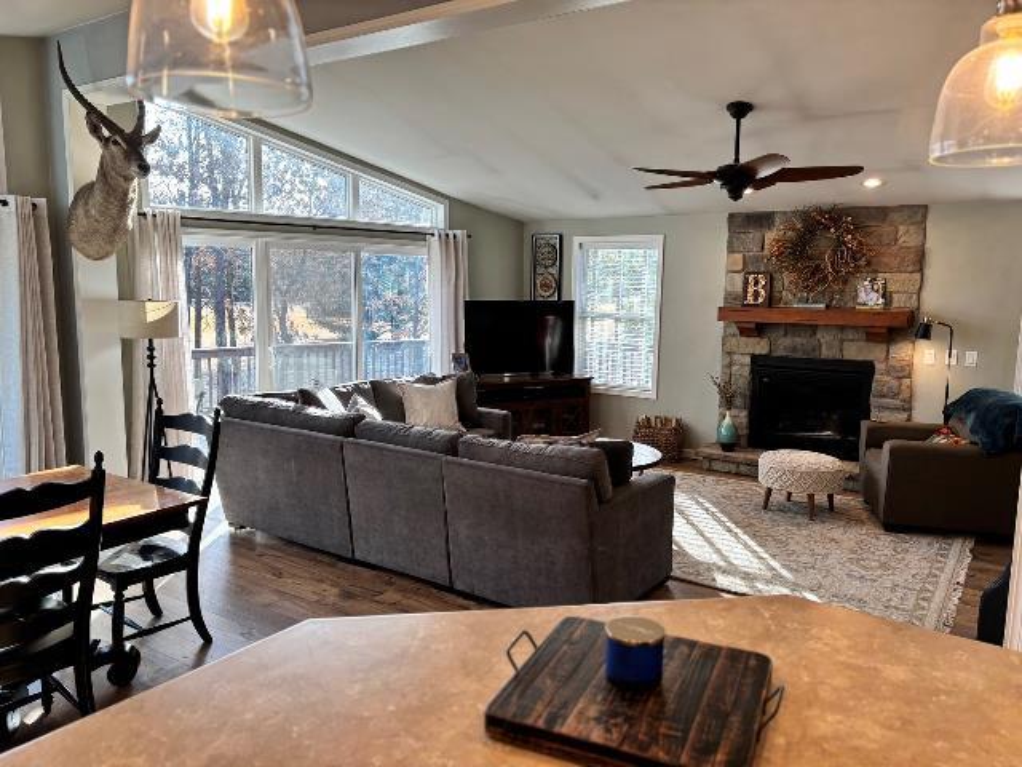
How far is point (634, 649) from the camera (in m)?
1.152
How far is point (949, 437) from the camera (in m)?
5.279
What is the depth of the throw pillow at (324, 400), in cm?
529.7
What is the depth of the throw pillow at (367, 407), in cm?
553.9
